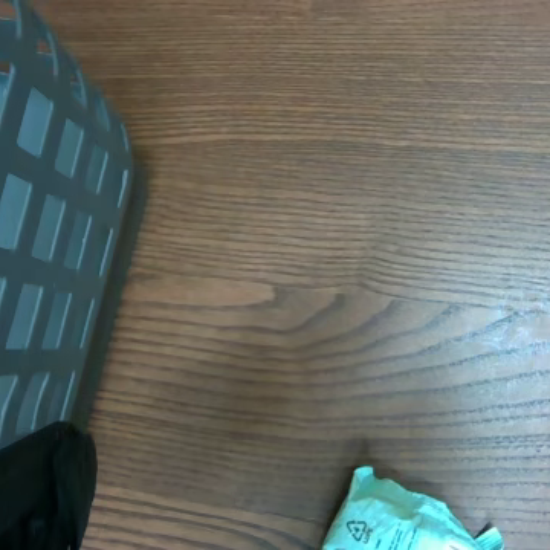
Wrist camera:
Tell me how much farther the gripper must advance to line up with the green packet. Use inches.
Answer: 3.3 in forward.
Is the gripper to the left of the green packet in the image? Write 1 for yes and 0 for no.
Answer: 1
